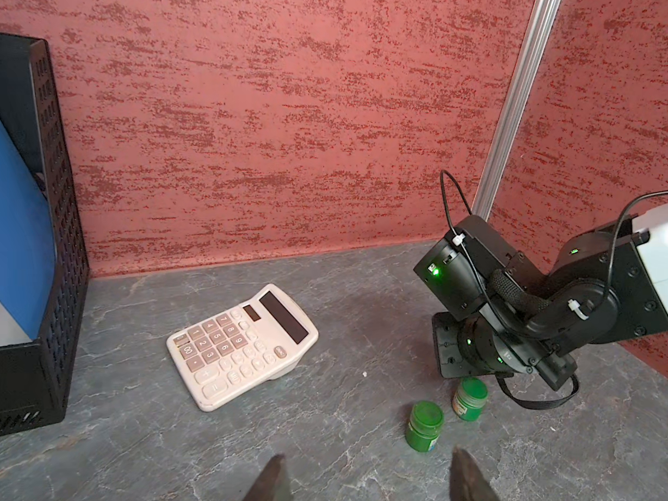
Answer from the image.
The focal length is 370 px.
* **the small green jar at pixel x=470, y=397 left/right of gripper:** Right.
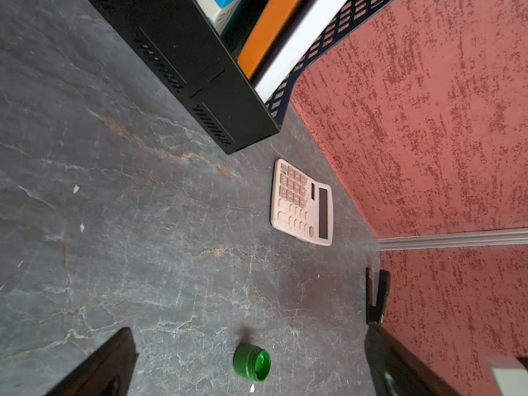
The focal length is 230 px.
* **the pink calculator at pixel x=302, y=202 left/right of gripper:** Right.
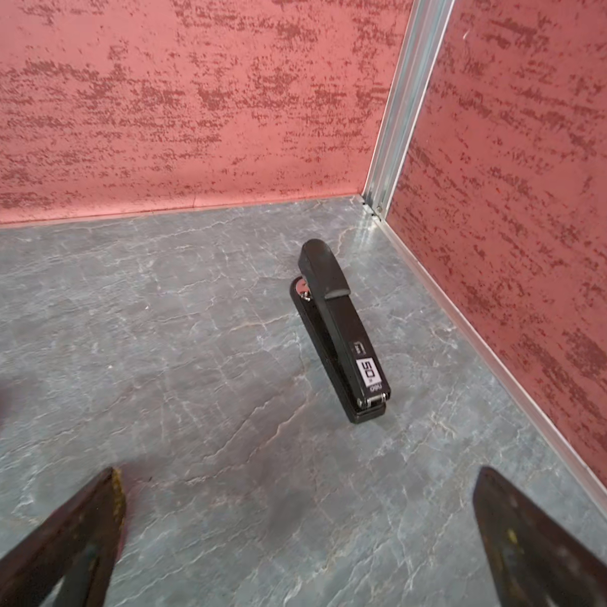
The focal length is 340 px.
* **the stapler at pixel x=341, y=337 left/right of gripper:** Right.
